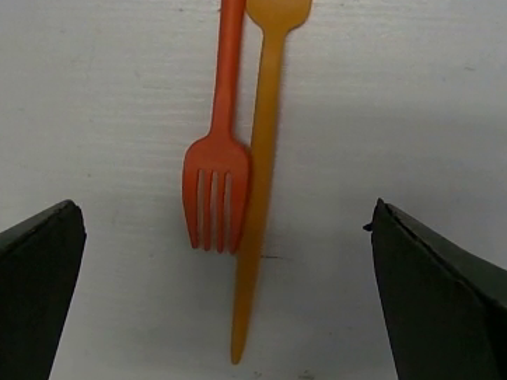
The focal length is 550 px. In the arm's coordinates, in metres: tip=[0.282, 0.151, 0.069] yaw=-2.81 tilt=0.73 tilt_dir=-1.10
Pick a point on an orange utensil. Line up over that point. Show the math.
Orange utensil: at (216, 160)
Going straight down, the gripper lands at: (247, 181)
Gap right in the picture ≈ -0.011 m
Gap up in the picture ≈ 0.007 m
Picture right, in the arm's axes = (cos(yaw), sin(yaw)) = (cos(-2.81), sin(-2.81)) = (-0.946, -0.326)
Picture up, in the arm's axes = (-sin(yaw), cos(yaw)) = (0.326, -0.946)
Move = gap right · picture right + gap up · picture up = -0.011 · (-0.946, -0.326) + 0.007 · (0.326, -0.946) = (0.013, -0.003) m
Target = tip + move = (0.282, 0.151) + (0.013, -0.003) = (0.295, 0.148) m
Distance to move = √(0.013² + (-0.003)²) = 0.013 m
Lined up already (within 0.02 m)? 0.013 < 0.02, so yes
